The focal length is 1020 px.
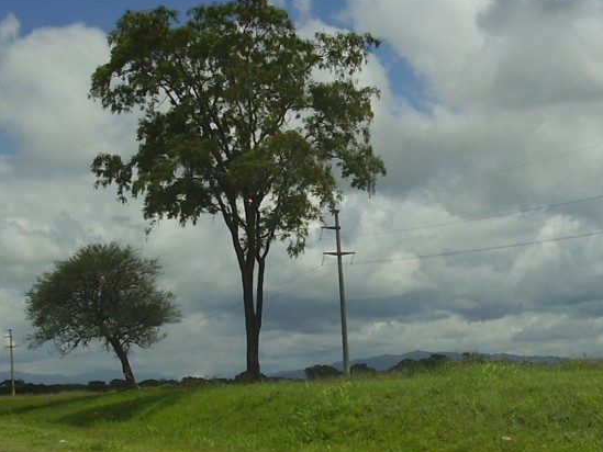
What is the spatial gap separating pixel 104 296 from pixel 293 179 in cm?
3631

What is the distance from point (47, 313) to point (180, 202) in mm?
34150

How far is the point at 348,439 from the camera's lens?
900 inches

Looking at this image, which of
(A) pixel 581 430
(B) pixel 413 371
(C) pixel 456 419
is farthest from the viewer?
(B) pixel 413 371

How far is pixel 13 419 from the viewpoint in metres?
49.5

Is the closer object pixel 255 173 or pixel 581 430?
pixel 581 430

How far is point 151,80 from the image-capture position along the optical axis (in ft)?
136

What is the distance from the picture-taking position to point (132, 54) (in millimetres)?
41944

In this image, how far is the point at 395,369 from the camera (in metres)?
35.3

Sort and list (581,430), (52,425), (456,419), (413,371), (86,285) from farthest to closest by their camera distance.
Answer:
(86,285), (52,425), (413,371), (456,419), (581,430)

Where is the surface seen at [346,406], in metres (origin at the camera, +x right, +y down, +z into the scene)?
(1.13, 4.54, 25.47)

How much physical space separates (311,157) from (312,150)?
0.48 meters

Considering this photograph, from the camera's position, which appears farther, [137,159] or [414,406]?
[137,159]

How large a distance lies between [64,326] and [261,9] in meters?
36.3

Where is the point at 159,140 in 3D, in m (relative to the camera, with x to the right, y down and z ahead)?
(-5.87, -3.51, 42.16)

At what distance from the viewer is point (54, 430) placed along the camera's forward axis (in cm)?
3572

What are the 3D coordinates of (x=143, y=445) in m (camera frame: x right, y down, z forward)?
(-4.16, 5.79, 26.47)

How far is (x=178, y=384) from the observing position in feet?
157

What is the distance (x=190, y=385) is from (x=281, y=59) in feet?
48.7

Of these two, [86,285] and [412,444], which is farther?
[86,285]

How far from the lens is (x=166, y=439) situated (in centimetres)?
2938

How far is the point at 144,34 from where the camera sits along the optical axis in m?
41.7

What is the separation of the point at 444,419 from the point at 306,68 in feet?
75.5
